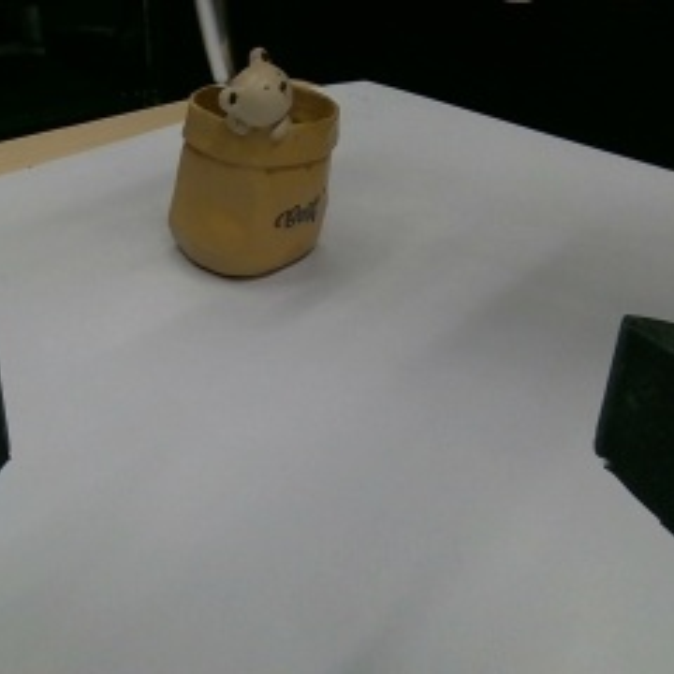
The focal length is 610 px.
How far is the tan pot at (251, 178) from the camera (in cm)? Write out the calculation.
True size ≈ 7.3 cm
Edges: (180, 165), (327, 190)
Apparent size = √((327 - 180)² + (190 - 165)²) = 149 px
Distance from the camera = focal length × true size / apparent size = 610 × 7.3 / 149 = 29.9 cm
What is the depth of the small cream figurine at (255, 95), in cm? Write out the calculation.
True size ≈ 3.5 cm
Edges: (251, 127), (262, 49)
Apparent size = √((262 - 251)² + (127 - 49)²) = 79 px
Distance from the camera = focal length × true size / apparent size = 610 × 3.5 / 79 = 27.0 cm
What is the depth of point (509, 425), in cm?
24.0
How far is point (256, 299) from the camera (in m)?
0.30
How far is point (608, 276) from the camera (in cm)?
34.8
